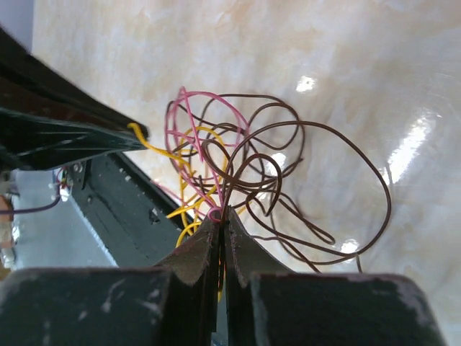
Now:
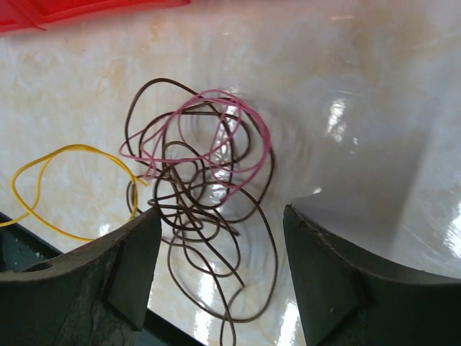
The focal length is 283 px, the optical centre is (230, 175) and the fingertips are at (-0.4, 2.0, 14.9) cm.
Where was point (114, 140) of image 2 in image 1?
[221, 72]
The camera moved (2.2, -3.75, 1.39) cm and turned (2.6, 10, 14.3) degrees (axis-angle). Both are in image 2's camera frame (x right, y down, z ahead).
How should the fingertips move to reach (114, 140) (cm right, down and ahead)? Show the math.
Match in image 1: (221, 72)
Lens distortion: small
Corrected for the turn = (221, 72) rotated by (-2.6, -10, -14.3) degrees = (148, 95)
Disparity in y = 95 − 140 = -45 px
Pixels from centre = 95 − 175 = -80 px
Depth = (focal length × move down − pixels from centre × move ahead) / disparity = (283 × (-3.75) − (-80) × 1.39) / (-45) = (-1061.25 − (-111.2)) / (-45) = -950.05 / (-45) = 21.1 cm
Right of the camera = (x − centre x) × depth / focal length = (114 − 230) × 21.1 / 283 = -8.6 cm
Down from the camera = (y − centre y) × depth / focal length = (140 − 175) × 21.1 / 283 = -2.6 cm
From the fingertips = (right, down, depth) − fingertips = (-8.6, -2.6, 21.1) − (-0.4, 2.0, 14.9) = (-8.2, -4.6, 6.2) cm
Would the fingertips close on that exact spot? no
